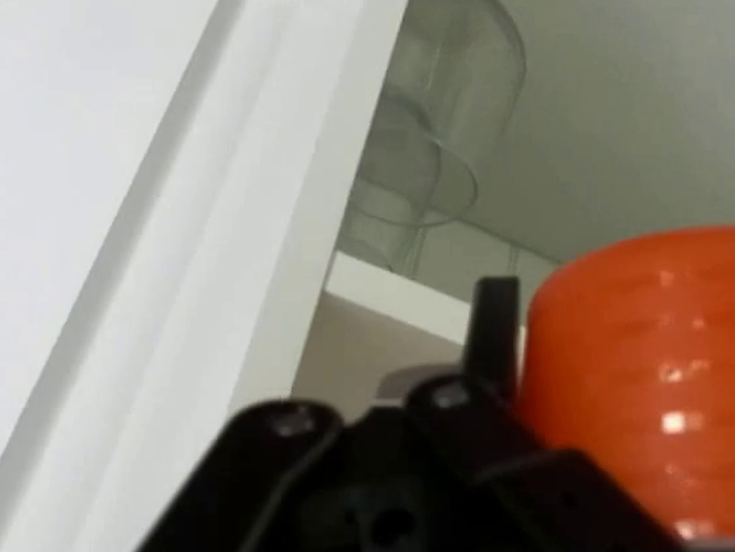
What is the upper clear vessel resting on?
A white shelf
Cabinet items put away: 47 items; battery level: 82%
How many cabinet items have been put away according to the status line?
47 items
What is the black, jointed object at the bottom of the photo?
It is the robot's or hand-held gripper.
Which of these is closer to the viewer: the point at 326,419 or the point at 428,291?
the point at 326,419
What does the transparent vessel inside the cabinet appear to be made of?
Clear glass or plastic
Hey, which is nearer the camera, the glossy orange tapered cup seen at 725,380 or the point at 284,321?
the glossy orange tapered cup seen at 725,380
